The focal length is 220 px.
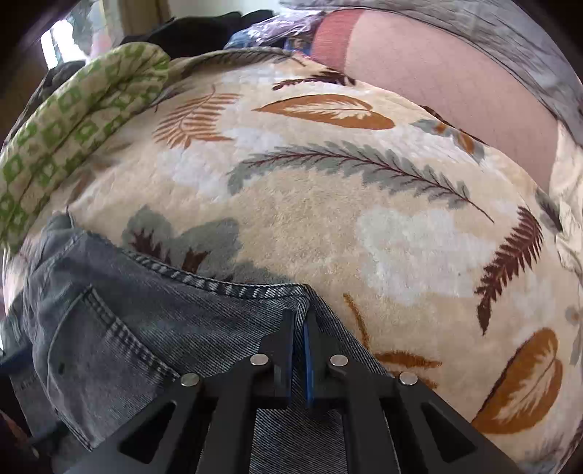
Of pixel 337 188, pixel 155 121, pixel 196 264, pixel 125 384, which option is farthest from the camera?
pixel 155 121

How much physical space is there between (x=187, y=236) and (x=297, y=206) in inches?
3.37

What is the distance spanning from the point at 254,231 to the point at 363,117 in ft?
0.691

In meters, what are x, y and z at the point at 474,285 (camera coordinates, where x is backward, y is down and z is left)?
(-0.134, 0.023, -0.141)

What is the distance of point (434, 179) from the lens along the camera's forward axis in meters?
0.184

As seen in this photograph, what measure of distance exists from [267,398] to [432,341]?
0.113 meters

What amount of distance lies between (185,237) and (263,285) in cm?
7.4

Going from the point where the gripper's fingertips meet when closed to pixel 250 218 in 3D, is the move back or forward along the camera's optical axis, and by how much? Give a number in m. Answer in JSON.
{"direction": "forward", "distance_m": 0.030}

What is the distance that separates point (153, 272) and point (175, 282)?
1.7 centimetres

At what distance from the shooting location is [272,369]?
76mm

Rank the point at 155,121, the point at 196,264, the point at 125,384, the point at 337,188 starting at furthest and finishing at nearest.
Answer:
the point at 155,121 > the point at 337,188 > the point at 196,264 > the point at 125,384

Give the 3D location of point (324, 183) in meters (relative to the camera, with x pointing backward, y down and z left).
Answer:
(-0.176, -0.060, -0.024)

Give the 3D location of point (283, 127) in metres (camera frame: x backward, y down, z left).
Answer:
(-0.217, -0.143, 0.013)

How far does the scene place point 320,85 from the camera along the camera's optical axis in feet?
0.941

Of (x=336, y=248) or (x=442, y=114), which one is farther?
(x=442, y=114)

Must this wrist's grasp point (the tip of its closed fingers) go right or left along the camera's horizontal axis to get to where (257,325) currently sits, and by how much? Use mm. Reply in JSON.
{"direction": "left", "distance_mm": 22}

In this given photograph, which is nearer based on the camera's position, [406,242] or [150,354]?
[150,354]

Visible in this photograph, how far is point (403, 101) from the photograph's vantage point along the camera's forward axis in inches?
10.44

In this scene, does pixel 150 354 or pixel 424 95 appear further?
pixel 424 95

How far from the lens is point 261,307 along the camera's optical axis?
0.121m

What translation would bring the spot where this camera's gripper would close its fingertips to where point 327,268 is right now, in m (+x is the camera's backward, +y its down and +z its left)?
(-0.013, -0.029, -0.020)

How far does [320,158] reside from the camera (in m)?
0.191

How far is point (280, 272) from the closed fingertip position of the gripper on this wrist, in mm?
31

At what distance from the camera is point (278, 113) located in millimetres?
233

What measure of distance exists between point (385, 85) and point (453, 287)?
349 millimetres

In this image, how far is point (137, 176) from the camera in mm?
186

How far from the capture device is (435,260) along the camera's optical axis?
0.145 meters
